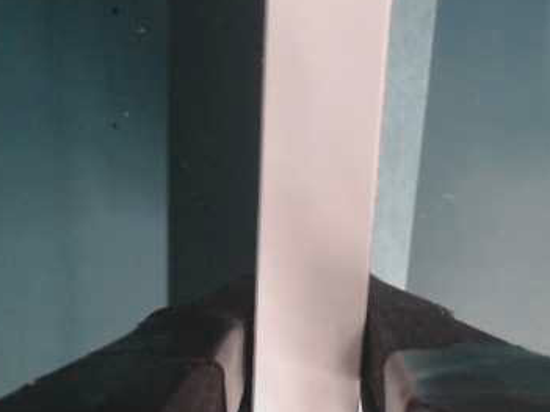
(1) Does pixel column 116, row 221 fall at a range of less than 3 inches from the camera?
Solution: No.
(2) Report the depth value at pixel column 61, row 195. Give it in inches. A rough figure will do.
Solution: 7 inches.
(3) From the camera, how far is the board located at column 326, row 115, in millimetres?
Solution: 126 millimetres.
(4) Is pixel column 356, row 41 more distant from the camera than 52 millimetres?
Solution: Yes.
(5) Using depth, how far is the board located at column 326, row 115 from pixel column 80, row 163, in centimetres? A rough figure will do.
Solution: 6 centimetres.
